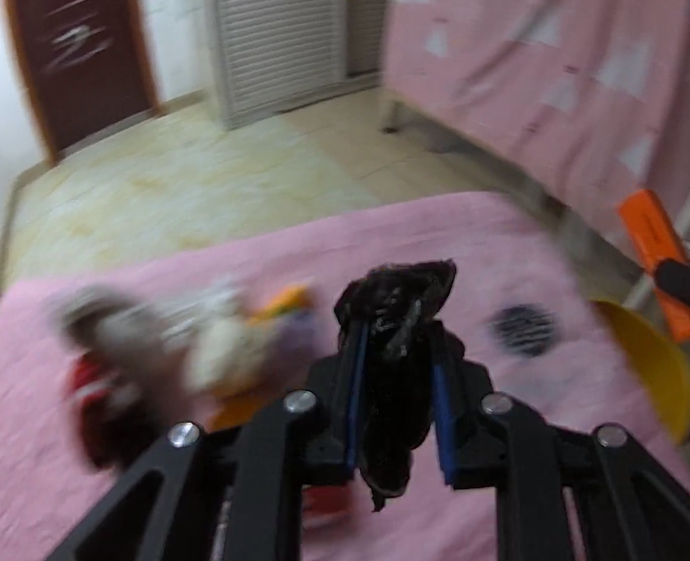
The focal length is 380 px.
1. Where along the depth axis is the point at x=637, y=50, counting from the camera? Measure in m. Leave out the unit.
0.7
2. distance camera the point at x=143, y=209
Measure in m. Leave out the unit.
1.6
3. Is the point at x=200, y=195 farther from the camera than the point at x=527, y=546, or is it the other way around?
point at x=200, y=195
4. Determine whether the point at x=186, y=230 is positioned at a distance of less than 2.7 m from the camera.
yep
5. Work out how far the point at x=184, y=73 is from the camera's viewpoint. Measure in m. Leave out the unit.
2.1
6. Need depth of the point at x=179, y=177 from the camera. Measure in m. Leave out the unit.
1.7
